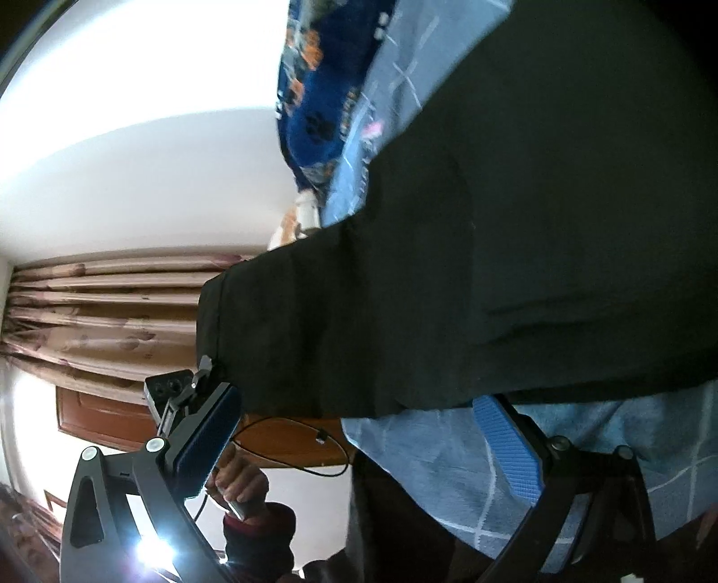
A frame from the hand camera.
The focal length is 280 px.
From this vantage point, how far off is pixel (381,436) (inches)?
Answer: 9.6in
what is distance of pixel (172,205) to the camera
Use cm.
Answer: 83.6cm
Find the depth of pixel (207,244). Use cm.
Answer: 111.9cm
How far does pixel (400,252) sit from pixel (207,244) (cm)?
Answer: 118.5cm
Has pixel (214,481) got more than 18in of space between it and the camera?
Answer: no
